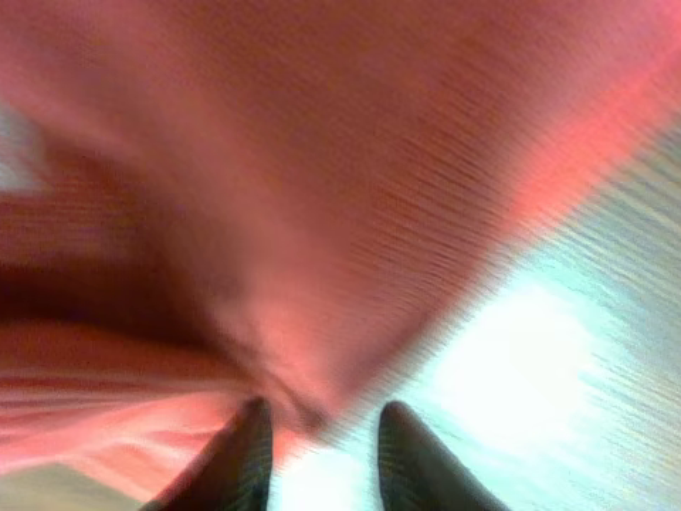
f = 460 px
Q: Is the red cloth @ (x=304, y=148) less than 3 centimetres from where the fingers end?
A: no
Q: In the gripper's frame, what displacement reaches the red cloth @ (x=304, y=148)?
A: left: 0.4 centimetres, up: 5.0 centimetres, forward: 2.8 centimetres
